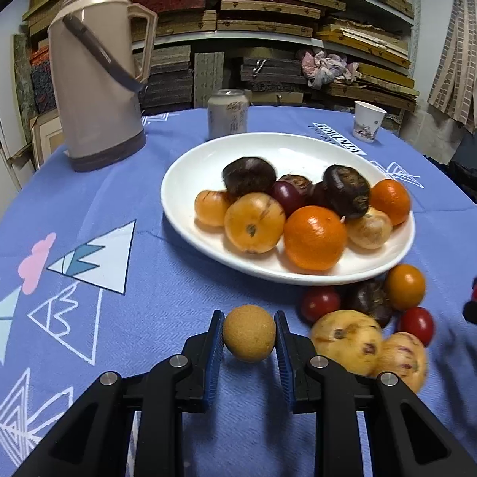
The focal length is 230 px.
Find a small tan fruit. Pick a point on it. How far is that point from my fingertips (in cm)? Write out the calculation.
Where the fingertips would meet: at (249, 319), depth ≈ 13.1 cm
Small tan fruit: at (248, 333), depth ≈ 10.4 cm
Ahead = object depth - fingertip depth = 10.4 - 13.1 = -2.7 cm
Right of the fingertips ≈ 0.0 cm
Down from the fingertips ≈ 0.0 cm
Straight-line distance = √(ahead² + right² + down²) = √((-2.7)² + 0.0² + 0.0²) = 2.7 cm
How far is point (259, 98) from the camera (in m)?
1.112
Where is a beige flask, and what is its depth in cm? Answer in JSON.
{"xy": [96, 86], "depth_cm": 22.0}
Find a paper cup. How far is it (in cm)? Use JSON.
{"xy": [369, 120], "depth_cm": 38.7}
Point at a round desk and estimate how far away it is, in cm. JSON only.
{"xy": [179, 303], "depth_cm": 16.4}
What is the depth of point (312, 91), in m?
1.114
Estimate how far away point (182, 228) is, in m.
0.160
